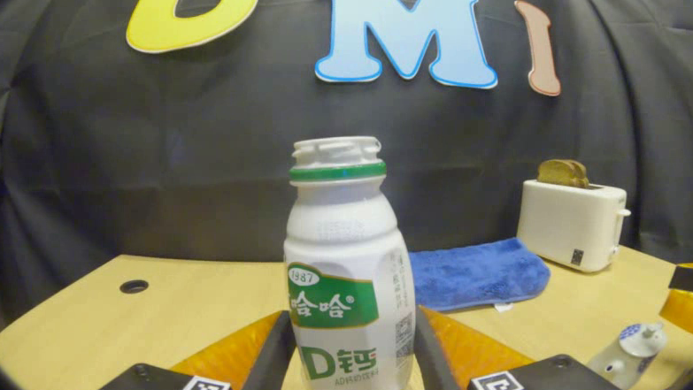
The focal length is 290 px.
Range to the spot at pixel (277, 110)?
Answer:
48.0 centimetres
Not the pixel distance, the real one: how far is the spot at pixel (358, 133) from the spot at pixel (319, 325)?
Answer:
45.0 centimetres
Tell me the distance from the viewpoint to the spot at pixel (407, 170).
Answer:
52.9 centimetres
